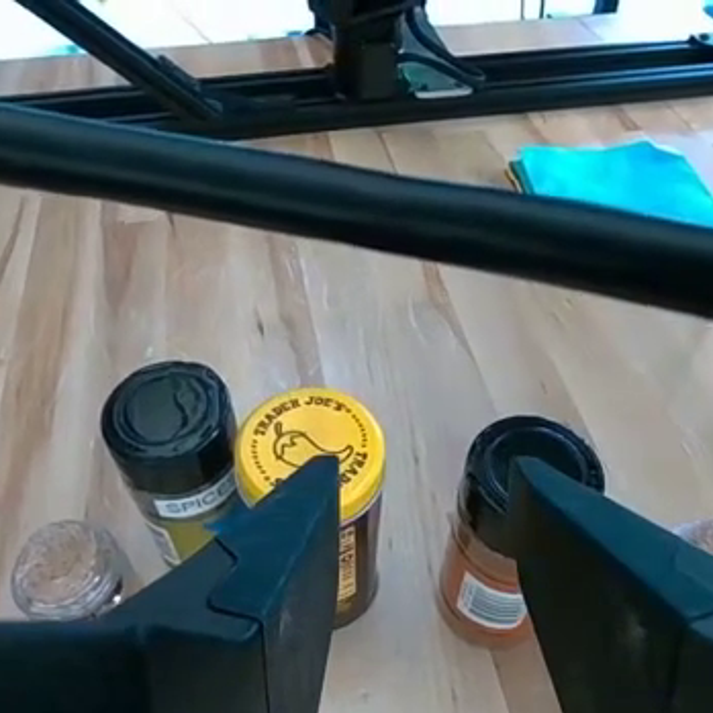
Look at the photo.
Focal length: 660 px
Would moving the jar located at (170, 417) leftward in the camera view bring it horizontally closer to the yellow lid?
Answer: No
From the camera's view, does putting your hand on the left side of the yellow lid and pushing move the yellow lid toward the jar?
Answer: No
